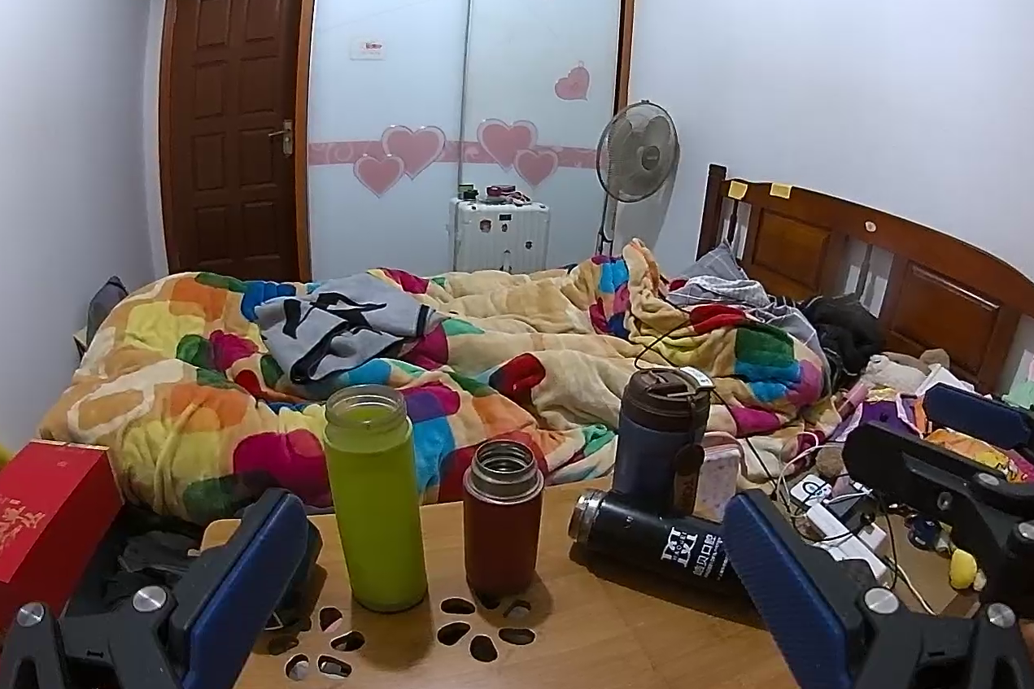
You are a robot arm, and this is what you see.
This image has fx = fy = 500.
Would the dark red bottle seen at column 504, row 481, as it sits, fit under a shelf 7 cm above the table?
No.

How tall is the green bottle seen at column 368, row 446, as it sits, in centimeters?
Approximately 18.0 cm.

